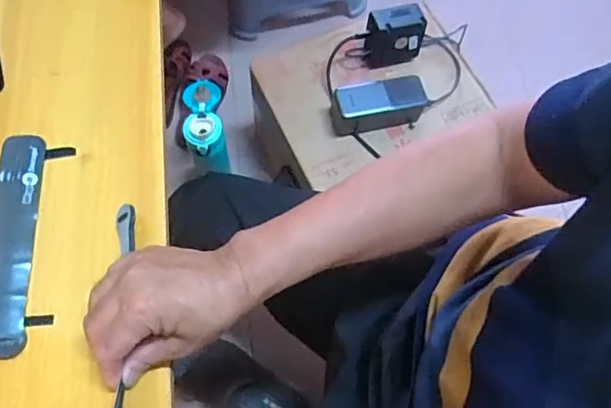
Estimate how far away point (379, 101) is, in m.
0.750
